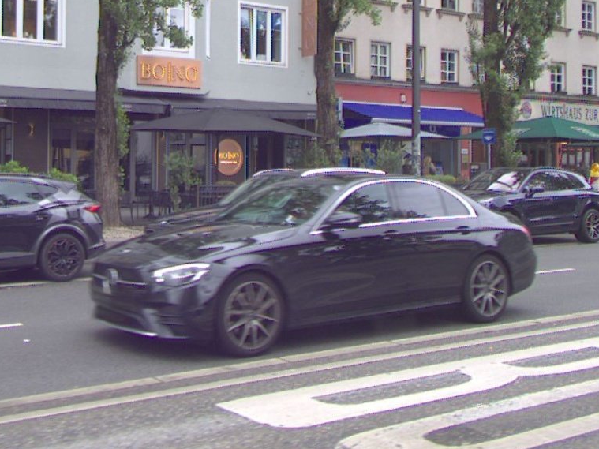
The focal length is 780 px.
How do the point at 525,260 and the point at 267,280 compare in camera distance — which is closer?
the point at 267,280

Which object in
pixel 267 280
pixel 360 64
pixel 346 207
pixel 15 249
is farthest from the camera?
pixel 360 64

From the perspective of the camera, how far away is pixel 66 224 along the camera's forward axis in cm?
1108

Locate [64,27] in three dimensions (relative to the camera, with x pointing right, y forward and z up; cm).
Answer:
(-709, 2248, 574)

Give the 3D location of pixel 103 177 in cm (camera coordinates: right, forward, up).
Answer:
(-441, 1714, 97)

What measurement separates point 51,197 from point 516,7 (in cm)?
1779

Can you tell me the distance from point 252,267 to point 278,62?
22.1 m

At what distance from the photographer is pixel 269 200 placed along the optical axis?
8605 millimetres

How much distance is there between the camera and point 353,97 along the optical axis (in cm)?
2987

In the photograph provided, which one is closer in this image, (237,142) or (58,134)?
(58,134)

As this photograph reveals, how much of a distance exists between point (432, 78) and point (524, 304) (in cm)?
2533

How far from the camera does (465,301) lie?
9.03m

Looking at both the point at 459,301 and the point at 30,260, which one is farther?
the point at 30,260

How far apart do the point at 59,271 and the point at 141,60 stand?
13867 mm

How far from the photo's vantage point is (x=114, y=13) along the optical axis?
16956 mm

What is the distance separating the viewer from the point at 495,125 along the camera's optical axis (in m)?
25.9

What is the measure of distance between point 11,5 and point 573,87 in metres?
26.1

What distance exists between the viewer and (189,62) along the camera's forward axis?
80.5ft

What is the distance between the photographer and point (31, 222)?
10431 millimetres

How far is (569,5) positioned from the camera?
38918mm

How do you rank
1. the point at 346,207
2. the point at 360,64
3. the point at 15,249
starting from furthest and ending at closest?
1. the point at 360,64
2. the point at 15,249
3. the point at 346,207

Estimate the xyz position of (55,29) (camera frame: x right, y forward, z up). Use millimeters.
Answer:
(-7336, 22325, 5648)

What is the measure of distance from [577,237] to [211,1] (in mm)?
13879
